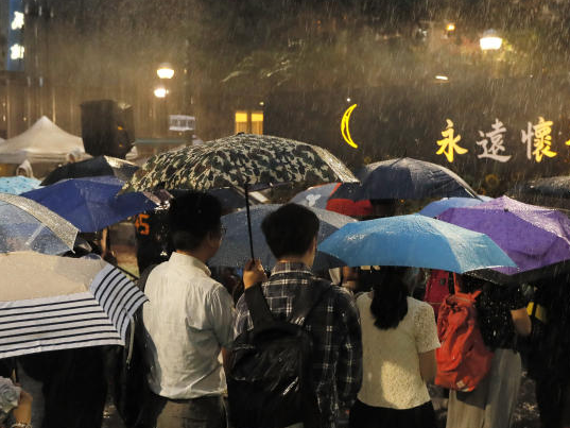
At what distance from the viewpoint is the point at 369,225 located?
15.2 ft

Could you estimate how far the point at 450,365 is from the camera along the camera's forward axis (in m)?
5.17

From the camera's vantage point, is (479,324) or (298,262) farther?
(479,324)

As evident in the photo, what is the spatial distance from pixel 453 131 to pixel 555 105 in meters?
1.96

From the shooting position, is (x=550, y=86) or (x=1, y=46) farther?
(x=1, y=46)

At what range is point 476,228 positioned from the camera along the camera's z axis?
17.5 feet

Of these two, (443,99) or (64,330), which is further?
(443,99)

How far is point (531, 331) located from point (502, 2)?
16.2 m

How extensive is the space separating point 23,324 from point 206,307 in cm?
123

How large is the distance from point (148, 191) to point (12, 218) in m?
2.50

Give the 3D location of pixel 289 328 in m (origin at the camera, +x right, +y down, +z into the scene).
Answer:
(0.02, 0.48, 3.67)

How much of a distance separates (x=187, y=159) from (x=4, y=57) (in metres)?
29.6

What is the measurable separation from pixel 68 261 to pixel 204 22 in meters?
24.7

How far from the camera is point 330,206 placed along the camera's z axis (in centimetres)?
848

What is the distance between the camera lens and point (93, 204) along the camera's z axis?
6.07m

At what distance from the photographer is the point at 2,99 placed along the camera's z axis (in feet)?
102

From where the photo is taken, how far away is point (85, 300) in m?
3.00

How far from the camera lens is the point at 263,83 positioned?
84.2ft

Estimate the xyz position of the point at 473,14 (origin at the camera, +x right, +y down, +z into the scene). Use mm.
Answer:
(4527, -4779, 21022)

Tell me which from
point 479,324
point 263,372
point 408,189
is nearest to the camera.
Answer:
point 263,372

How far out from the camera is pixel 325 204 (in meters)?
8.65

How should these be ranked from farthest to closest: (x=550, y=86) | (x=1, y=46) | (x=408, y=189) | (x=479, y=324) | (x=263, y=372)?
(x=1, y=46), (x=550, y=86), (x=408, y=189), (x=479, y=324), (x=263, y=372)

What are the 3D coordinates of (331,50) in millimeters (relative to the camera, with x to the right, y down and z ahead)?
(1257, -4397, 23571)
